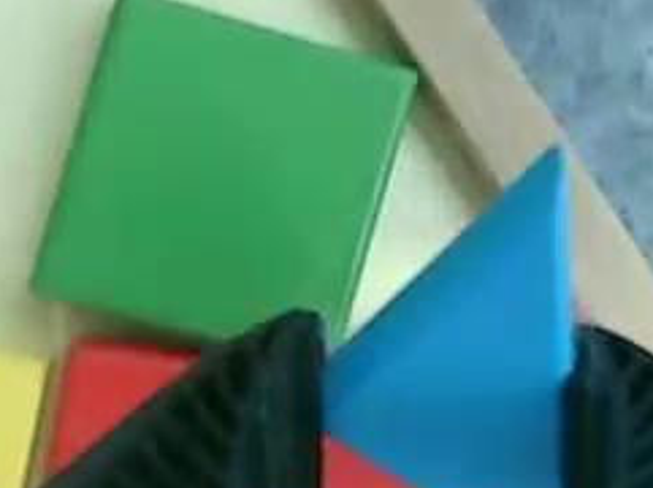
**Panning which way, left or right, would be a mistake if you want the light blue triangle centred in the shot?**
left

**From the camera's view, can you rule out the light blue triangle being to the right of the green square?**
no

**Reading the image from its top edge downward, does the light blue triangle come after the green square?**
yes

